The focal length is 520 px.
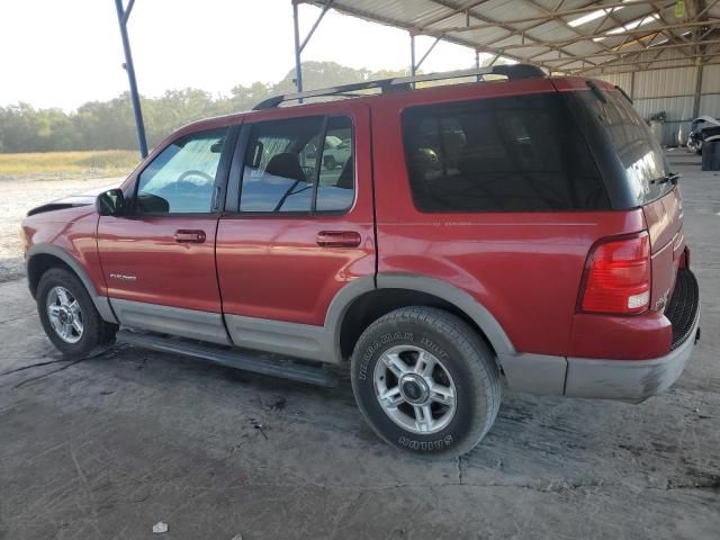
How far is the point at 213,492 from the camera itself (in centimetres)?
258

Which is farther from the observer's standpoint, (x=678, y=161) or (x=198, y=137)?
(x=678, y=161)

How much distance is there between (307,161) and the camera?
2.93 m

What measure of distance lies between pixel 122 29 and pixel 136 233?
5585mm

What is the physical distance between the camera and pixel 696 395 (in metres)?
3.19

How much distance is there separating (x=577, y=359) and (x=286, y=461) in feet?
5.23

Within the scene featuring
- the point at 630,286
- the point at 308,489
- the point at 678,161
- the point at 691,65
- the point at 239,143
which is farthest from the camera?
the point at 691,65

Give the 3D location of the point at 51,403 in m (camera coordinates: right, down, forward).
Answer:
(-2.16, 0.93, 3.61)

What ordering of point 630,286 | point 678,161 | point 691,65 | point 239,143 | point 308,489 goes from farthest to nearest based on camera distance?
point 691,65
point 678,161
point 239,143
point 308,489
point 630,286

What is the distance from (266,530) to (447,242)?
5.08ft

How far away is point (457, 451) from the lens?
105 inches

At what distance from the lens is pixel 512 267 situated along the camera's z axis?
2.30 m

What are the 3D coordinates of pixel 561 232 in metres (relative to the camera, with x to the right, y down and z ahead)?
(0.86, -0.16, 2.18)

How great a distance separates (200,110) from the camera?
46.2m

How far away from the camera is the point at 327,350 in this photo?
9.76 ft

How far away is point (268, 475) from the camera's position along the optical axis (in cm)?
269

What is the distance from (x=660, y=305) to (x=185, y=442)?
262 cm

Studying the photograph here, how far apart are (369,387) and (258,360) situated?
880 mm

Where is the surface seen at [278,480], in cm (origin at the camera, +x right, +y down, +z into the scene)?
(-42, 108, 264)

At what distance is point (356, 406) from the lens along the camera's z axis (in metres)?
3.35

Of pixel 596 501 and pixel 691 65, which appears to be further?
pixel 691 65

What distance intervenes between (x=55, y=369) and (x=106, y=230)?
132 cm
